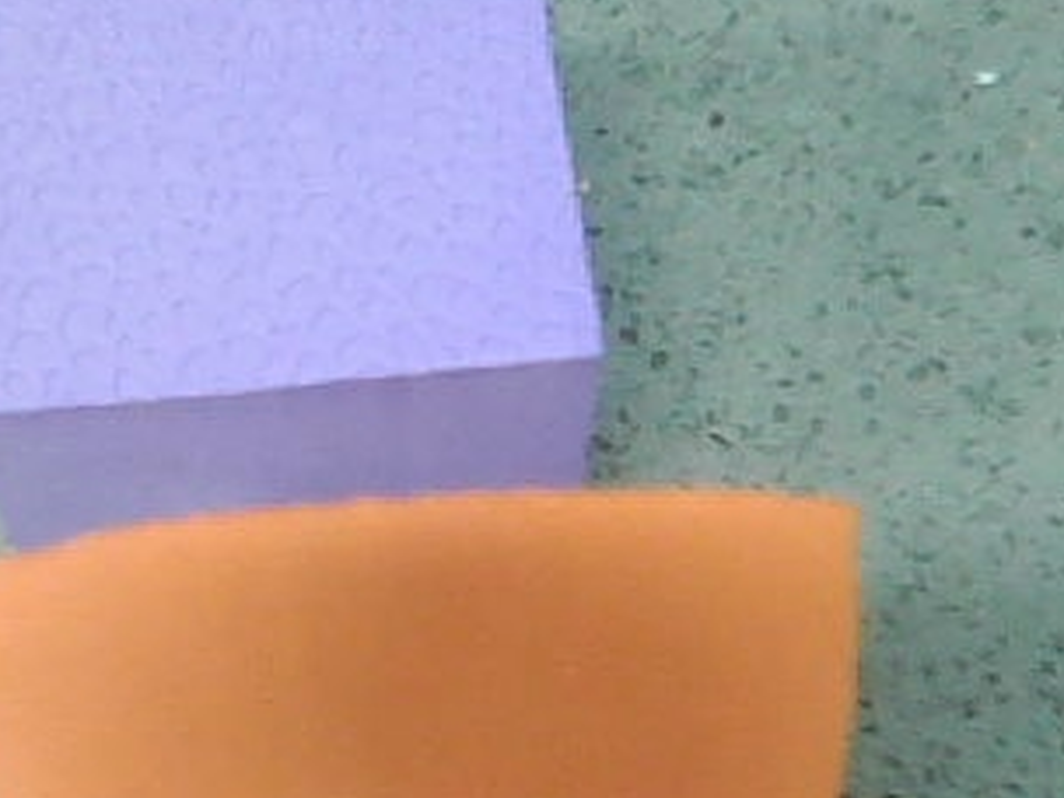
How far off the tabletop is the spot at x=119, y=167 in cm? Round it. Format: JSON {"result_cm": 6}
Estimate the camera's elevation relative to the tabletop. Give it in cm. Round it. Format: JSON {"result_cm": 19}
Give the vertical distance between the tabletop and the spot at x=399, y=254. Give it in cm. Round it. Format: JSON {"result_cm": 6}
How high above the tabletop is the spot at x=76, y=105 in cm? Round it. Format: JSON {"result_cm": 6}
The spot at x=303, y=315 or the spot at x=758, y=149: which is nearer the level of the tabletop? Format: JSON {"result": "spot at x=758, y=149"}
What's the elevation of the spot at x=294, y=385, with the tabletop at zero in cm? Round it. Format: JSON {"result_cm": 6}
